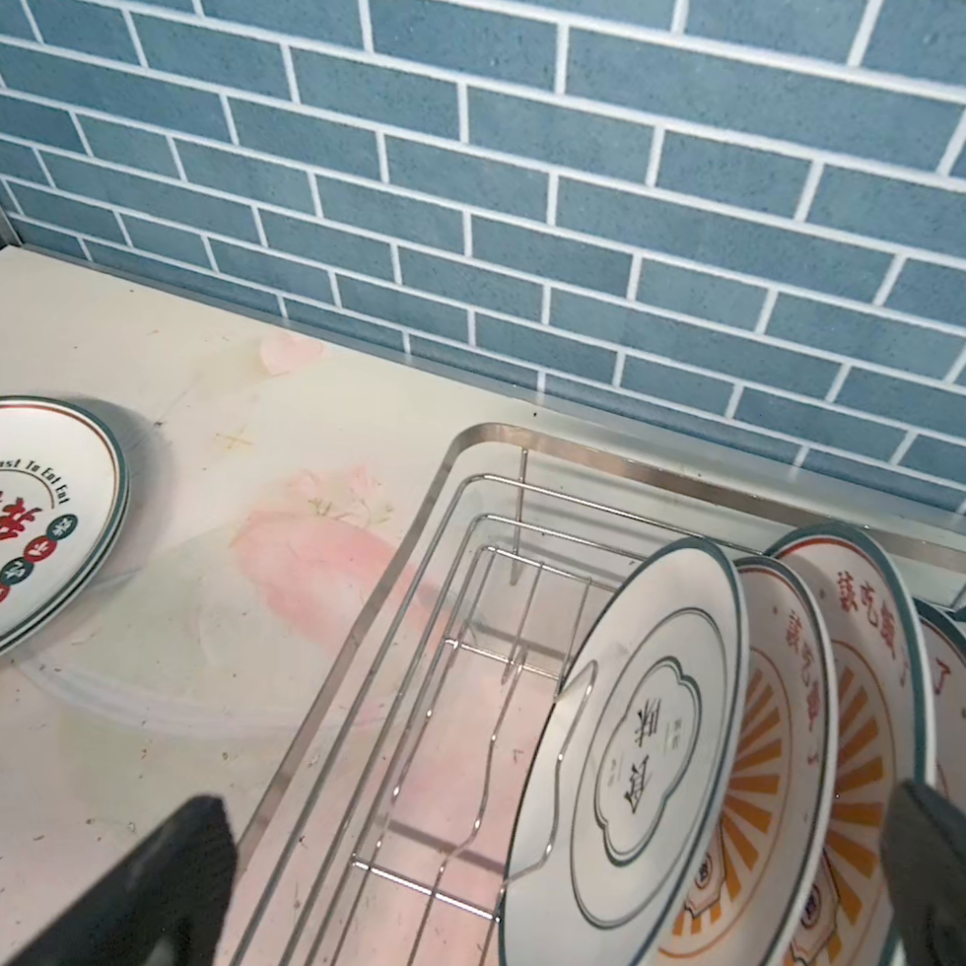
Question: After a pan to centre the top plate at column 850, row 962 that stops halfway, on which side of centre does the top plate at column 850, row 962 remain, left or right?
Answer: Right

Question: After exchanging the two side halves of this picture, would the right half contain the part of the top plate at column 850, row 962?
Answer: No

